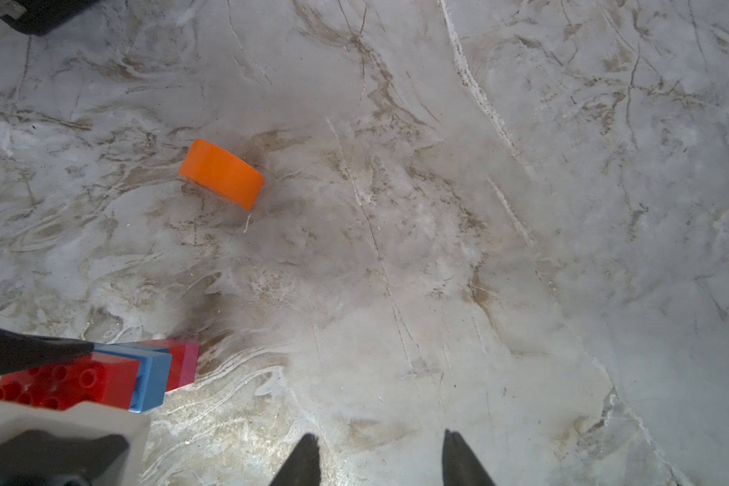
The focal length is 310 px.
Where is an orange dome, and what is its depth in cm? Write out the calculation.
Location: (223, 175)
Opposite edges: (214, 192), (233, 154)
Apparent size = √((233 − 214)² + (192 − 154)²) = 42 px
True size ≈ 3.3 cm
Distance = focal length × true size ÷ apparent size = 310 × 3.3 ÷ 42 = 24.4 cm
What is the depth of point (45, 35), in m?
0.314
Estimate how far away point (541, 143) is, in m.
0.288
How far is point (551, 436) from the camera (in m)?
0.257
